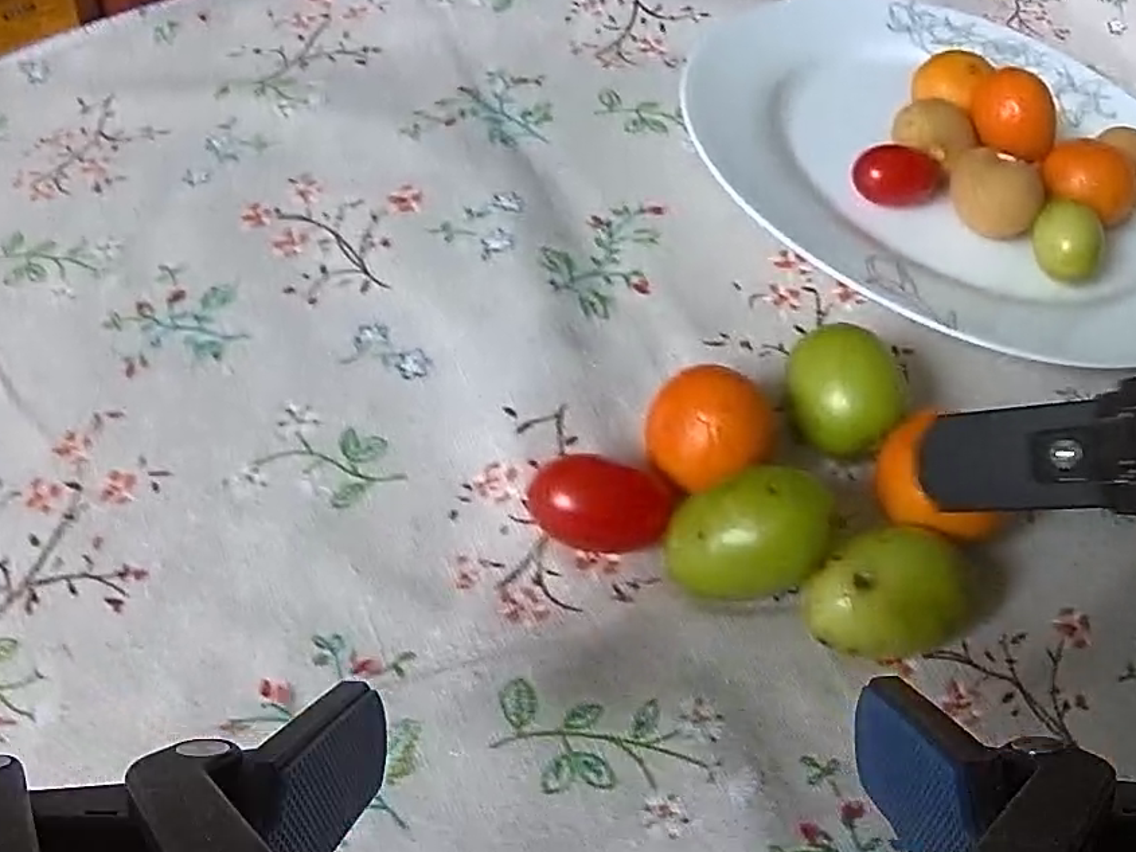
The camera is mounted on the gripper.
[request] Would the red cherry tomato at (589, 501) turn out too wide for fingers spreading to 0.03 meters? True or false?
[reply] false
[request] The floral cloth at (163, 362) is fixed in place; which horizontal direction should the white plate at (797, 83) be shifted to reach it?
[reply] left
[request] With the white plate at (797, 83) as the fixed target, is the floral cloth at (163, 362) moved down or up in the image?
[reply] up
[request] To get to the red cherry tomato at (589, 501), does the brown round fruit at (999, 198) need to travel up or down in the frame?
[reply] down
